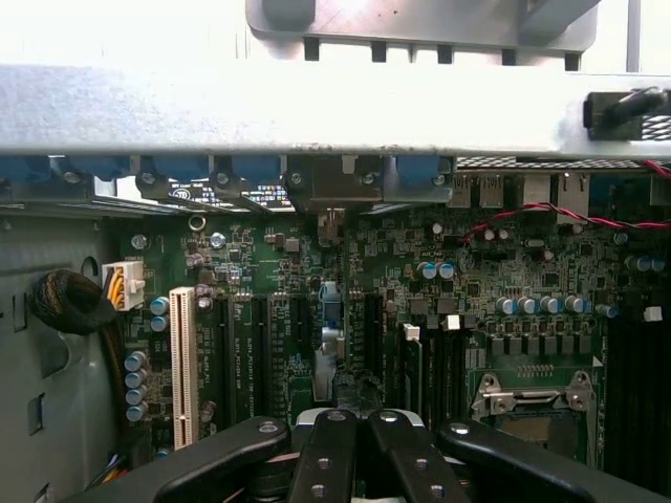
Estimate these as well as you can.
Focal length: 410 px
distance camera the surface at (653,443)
244 mm, roughly.
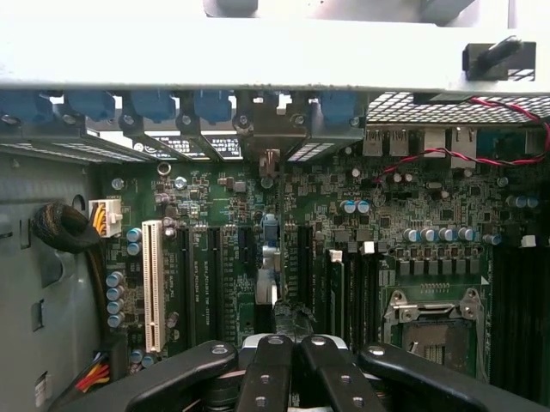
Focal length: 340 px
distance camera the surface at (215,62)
80 mm, roughly.
